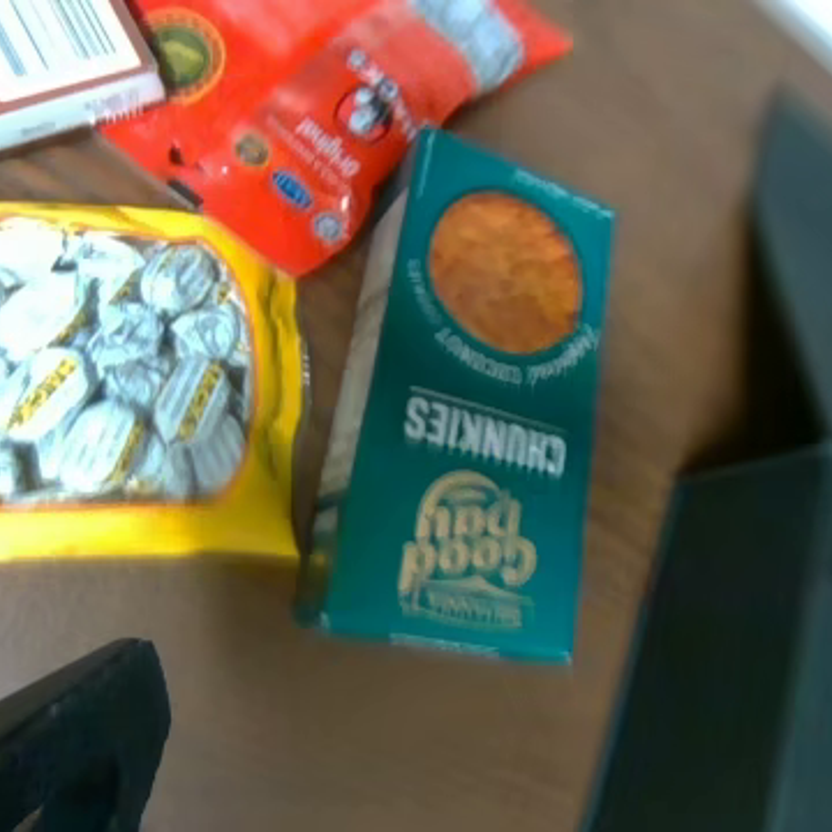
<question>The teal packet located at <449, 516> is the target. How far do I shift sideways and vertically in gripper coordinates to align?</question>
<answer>The in-plane displacement from the gripper axis to the teal packet located at <449, 516> amounts to 1.6 centimeters to the left and 5.2 centimeters down.</answer>
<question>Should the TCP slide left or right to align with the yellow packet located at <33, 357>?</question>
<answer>I'd say left.</answer>
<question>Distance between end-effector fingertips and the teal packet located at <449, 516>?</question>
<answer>About 12.7 centimeters from the teal packet located at <449, 516>.</answer>
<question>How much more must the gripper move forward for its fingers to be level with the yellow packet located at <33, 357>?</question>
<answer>It's 10.9 centimeters.</answer>
